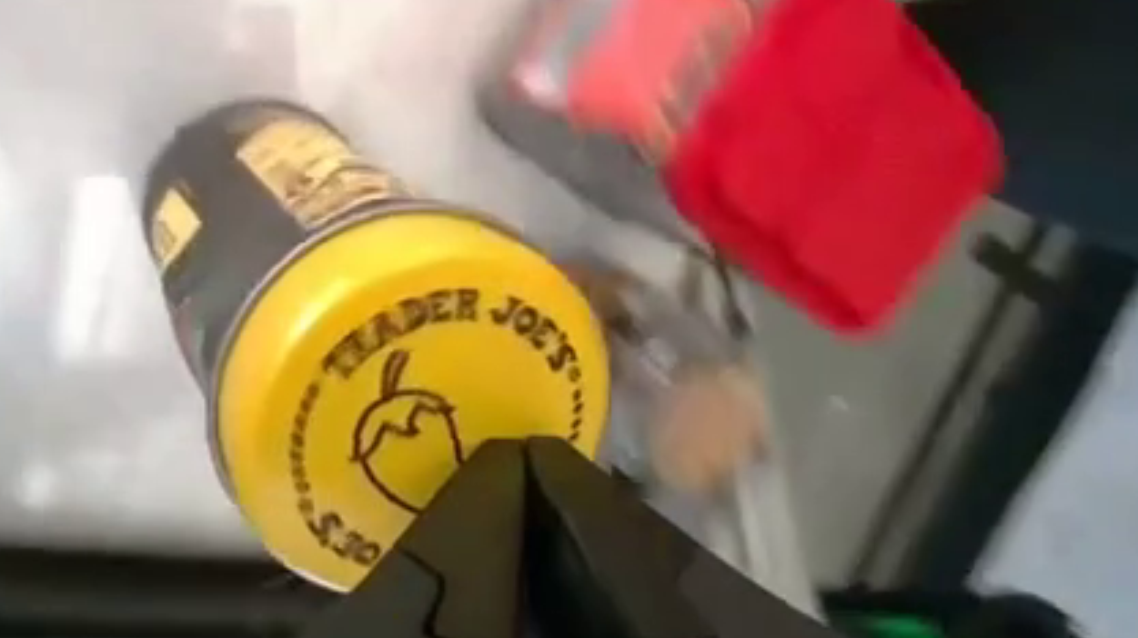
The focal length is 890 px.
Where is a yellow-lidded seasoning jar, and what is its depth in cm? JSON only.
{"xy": [391, 342], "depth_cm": 9.9}
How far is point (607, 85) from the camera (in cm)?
16.5
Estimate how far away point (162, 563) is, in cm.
21.5
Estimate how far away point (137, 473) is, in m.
0.208
